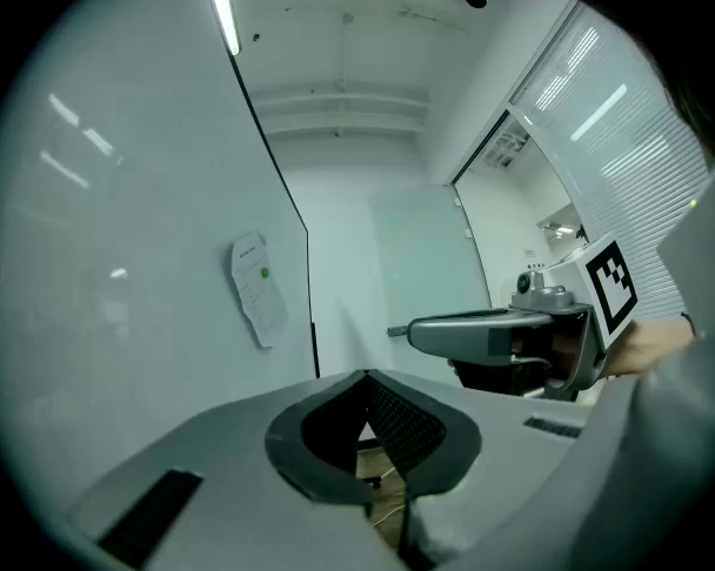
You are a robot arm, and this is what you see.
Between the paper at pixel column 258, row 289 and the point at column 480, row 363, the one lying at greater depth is the paper at pixel column 258, row 289.
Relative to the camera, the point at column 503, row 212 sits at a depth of 2.0 m.
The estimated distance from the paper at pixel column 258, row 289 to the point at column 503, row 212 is 3.0 m.
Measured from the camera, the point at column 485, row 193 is 2.0 m away.
